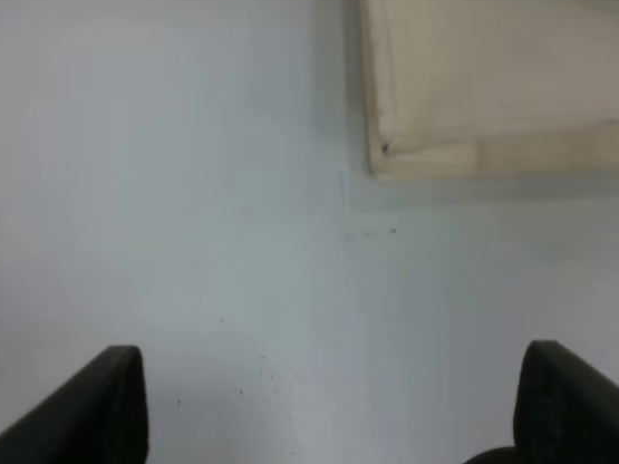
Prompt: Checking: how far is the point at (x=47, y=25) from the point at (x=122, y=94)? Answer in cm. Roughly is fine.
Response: ~6 centimetres

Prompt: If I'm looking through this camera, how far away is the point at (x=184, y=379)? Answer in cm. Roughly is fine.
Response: ~38 centimetres

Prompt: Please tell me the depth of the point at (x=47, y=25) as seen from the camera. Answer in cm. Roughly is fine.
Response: ~40 centimetres

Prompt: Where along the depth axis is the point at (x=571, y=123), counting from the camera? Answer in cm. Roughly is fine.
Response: ~35 centimetres

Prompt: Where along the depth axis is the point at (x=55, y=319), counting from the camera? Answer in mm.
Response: ~381 millimetres

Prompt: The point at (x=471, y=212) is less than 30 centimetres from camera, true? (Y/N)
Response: N

